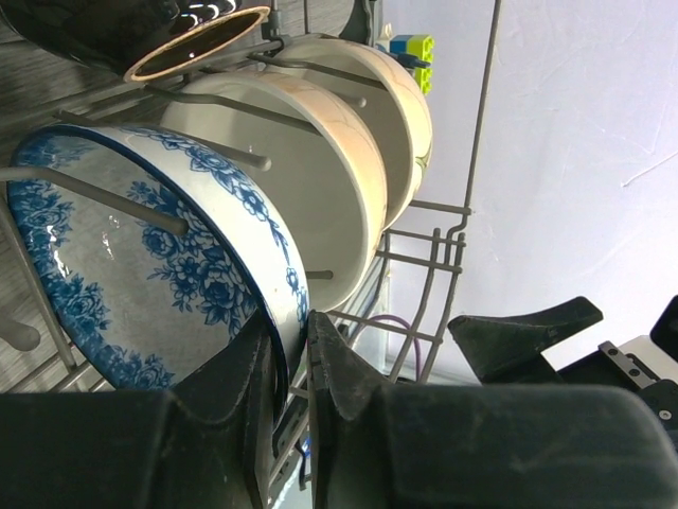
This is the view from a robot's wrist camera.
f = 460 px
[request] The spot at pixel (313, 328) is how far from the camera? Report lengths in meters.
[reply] About 0.116 meters
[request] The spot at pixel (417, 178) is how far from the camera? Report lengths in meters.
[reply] About 0.247 meters
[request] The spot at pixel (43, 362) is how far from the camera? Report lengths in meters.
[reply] About 0.208 meters
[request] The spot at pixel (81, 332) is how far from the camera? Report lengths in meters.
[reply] About 0.175 meters
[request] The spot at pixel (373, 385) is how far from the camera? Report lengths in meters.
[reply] About 0.081 meters
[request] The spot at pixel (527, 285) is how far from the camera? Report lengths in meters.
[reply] About 0.729 meters
